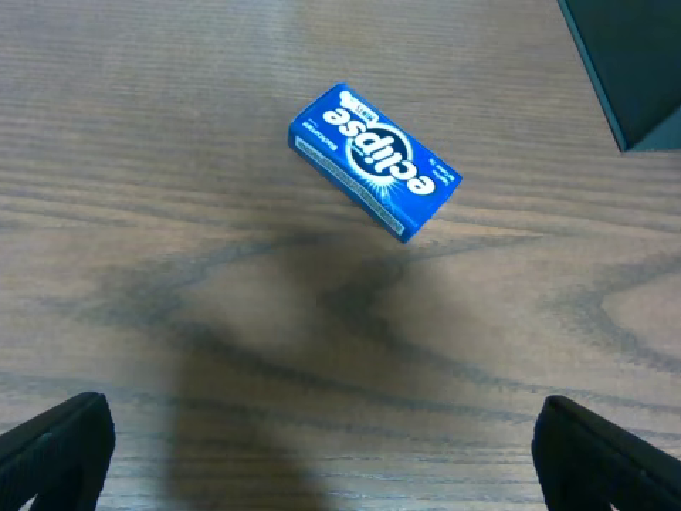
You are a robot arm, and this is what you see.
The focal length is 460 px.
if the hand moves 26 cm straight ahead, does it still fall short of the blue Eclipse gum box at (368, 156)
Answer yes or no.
no
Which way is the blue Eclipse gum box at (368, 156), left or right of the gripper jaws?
right
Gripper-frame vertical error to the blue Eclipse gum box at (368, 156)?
up: 2.1 cm
